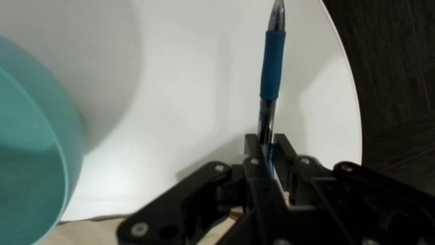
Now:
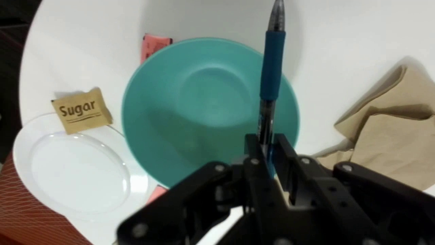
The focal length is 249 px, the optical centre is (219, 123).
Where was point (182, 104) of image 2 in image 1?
out of view
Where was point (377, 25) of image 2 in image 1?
[238, 83]
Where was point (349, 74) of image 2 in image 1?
[196, 131]
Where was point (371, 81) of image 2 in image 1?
[222, 148]
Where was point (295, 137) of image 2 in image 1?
[62, 206]
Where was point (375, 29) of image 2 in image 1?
[235, 87]
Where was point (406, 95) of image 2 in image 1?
hidden
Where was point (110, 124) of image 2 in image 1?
out of view
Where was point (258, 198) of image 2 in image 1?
on the gripper
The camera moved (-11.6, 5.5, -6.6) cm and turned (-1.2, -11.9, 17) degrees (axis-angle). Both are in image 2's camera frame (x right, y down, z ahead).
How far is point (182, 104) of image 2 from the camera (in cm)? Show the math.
Same point in image 1: out of view, so can't triangulate
Depth ~ 29.4 cm
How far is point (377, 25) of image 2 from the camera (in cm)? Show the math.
Same point in image 1: (238, 83)
Lens distortion: small
Without the rotation = (238, 83) rotated by (1.2, 11.9, -17) degrees = (277, 64)
Parallax in x = 277 - 377 = -100 px
Pixels from centre = 277 - 219 = 58 px
Depth = (focal length * move right - pixels from centre * move ahead) / parallax = (249 * (-11.6) - 58 * (-6.6)) / (-100) = (-2888.4 - (-382.8)) / (-100) = -2505.6 / (-100) = 25.1 cm
